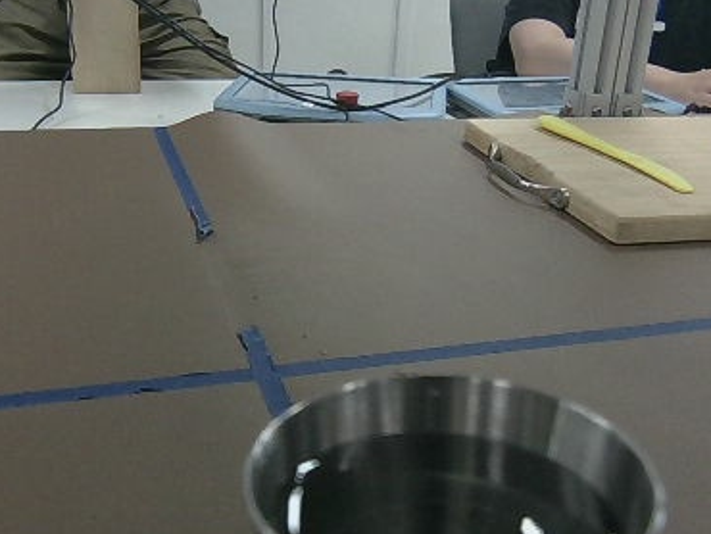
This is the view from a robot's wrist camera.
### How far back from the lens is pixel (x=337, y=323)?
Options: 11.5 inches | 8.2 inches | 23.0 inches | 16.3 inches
16.3 inches

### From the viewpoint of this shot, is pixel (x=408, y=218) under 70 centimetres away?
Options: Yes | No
Yes

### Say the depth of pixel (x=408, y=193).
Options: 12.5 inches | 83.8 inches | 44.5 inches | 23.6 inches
23.6 inches

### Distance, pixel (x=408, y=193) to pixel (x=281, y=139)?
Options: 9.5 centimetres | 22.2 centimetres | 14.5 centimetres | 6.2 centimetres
14.5 centimetres

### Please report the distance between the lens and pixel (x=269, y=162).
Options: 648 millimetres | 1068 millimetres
648 millimetres

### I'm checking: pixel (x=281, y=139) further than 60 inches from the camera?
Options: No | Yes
No

